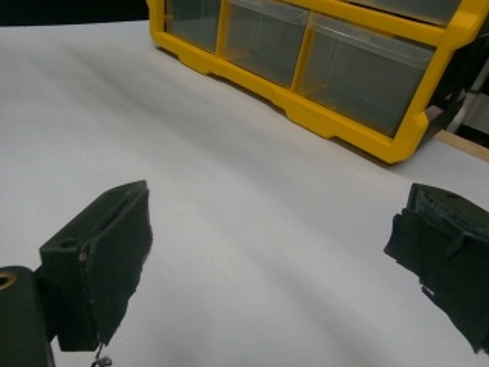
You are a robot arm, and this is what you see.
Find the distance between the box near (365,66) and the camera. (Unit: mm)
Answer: Around 295 millimeters
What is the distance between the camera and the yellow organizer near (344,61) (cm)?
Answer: Around 31 centimeters
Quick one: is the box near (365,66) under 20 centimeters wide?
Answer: Yes
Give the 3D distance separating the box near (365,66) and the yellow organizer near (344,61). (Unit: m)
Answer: Around 0.02 meters
